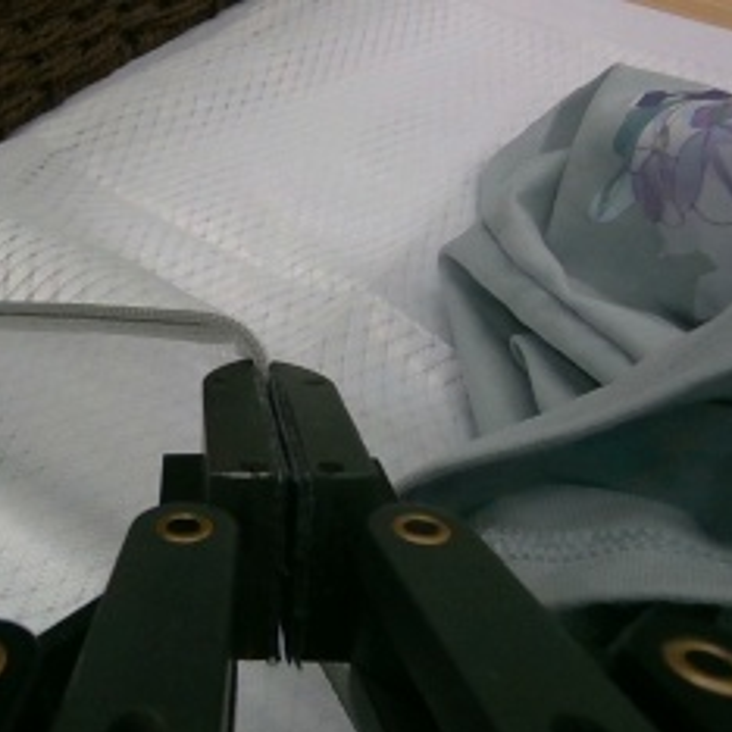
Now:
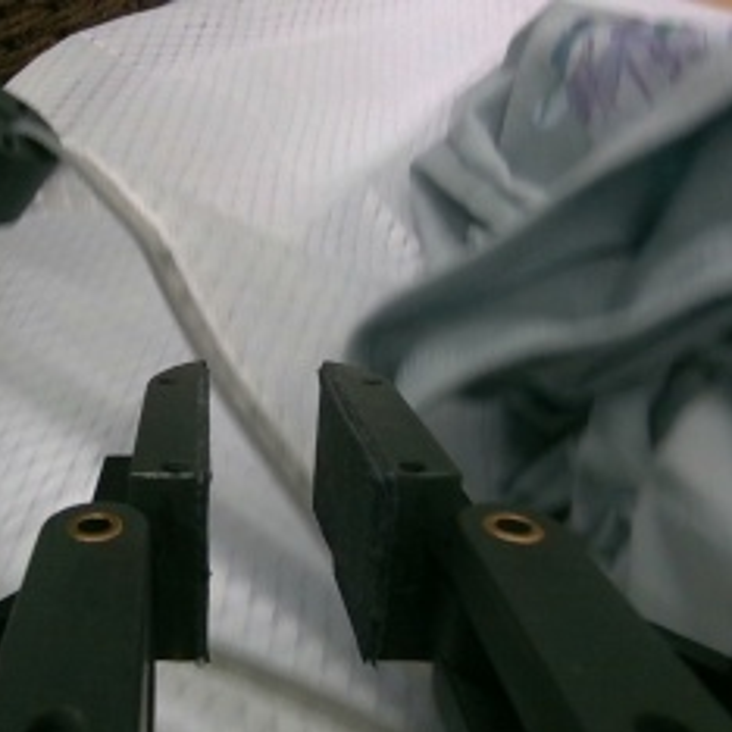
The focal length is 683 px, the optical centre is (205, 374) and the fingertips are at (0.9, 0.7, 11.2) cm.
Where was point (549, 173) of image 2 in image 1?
[611, 278]
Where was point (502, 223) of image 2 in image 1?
[556, 335]
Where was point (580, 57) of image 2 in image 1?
[651, 146]
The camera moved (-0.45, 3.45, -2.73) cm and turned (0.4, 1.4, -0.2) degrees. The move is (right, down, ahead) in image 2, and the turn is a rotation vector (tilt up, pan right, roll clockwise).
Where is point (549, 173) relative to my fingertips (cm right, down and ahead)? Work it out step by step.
In image 1: (611, 278)
Lens distortion: small
With the camera's turn undone = (611, 278) rotated by (-0.4, -1.4, 0.2) degrees = (589, 286)
Disparity in y = 286 − 173 = 113 px
Pixels from centre = 286 − 374 = -88 px
Depth = (focal length × move down − pixels from centre × move ahead) / disparity = (683 × 3.45 − (-88) × (-2.73)) / 113 = (2356.35 − 240.24) / 113 = 2116.11 / 113 = 18.7 cm
Right of the camera = (x − centre x) × depth / focal length = (549 − 205) × 18.7 / 683 = 9.4 cm
Down from the camera = (y − centre y) × depth / focal length = (173 − 374) × 18.7 / 683 = -5.5 cm
From the fingertips = (right, down, depth) − fingertips = (9.4, -5.5, 18.7) − (0.9, 0.7, 11.2) = (8.5, -6.2, 7.5) cm
Is that point where the fingertips would close? no
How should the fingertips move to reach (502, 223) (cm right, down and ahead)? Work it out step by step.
In image 1: (556, 335)
Lens distortion: small
With the camera's turn undone = (556, 335) rotated by (-0.4, -1.4, 0.2) degrees = (535, 341)
Disparity in y = 341 − 223 = 118 px
Pixels from centre = 341 − 374 = -33 px
Depth = (focal length × move down − pixels from centre × move ahead) / disparity = (683 × 3.45 − (-33) × (-2.73)) / 118 = (2356.35 − 90.09) / 118 = 2266.26 / 118 = 19.2 cm
Right of the camera = (x − centre x) × depth / focal length = (502 − 205) × 19.2 / 683 = 8.3 cm
Down from the camera = (y − centre y) × depth / focal length = (223 − 374) × 19.2 / 683 = -4.2 cm
From the fingertips = (right, down, depth) − fingertips = (8.3, -4.2, 19.2) − (0.9, 0.7, 11.2) = (7.4, -4.9, 8.0) cm
Is that point where the fingertips would close? no
